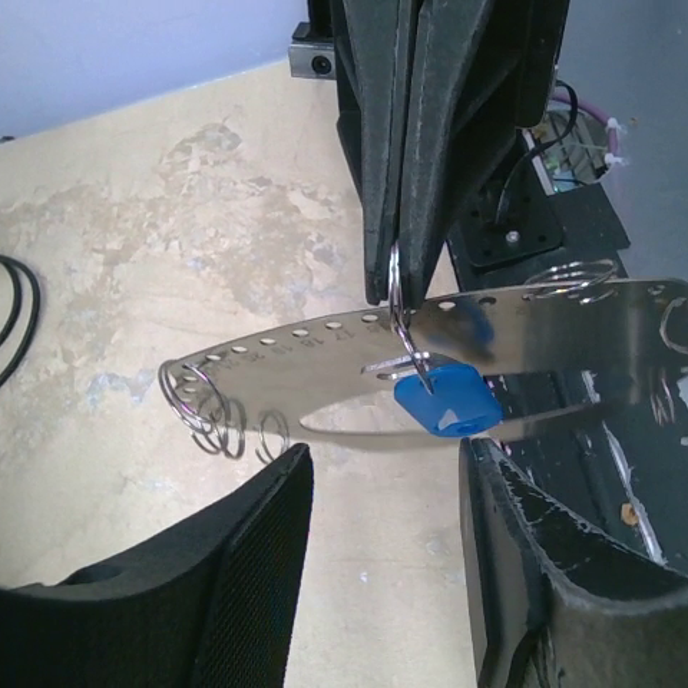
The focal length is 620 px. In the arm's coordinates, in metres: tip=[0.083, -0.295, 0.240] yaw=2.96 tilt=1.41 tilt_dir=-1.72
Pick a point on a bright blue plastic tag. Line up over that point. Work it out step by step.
Bright blue plastic tag: at (456, 412)
Where the gripper would land: (496, 611)
Error right in the image ≈ 0.016 m (measured in the arm's xy plane; from this camera angle, the point appears left of the landing spot)
Error up in the image ≈ 0.007 m
Image right, in the arm's axes = (cos(yaw), sin(yaw)) = (cos(2.96), sin(2.96)) = (-0.984, 0.181)
Image up, in the arm's axes = (-sin(yaw), cos(yaw)) = (-0.181, -0.984)
Move = error right × image right + error up × image up = 0.016 × (-0.984, 0.181) + 0.007 × (-0.181, -0.984) = (-0.017, -0.004) m
New position = tip + move = (0.083, -0.295) + (-0.017, -0.004) = (0.066, -0.299) m
Distance to move = √((-0.017)² + (-0.004)²) = 0.017 m
Lined up already (within 0.02 m)? 0.017 < 0.02, so yes
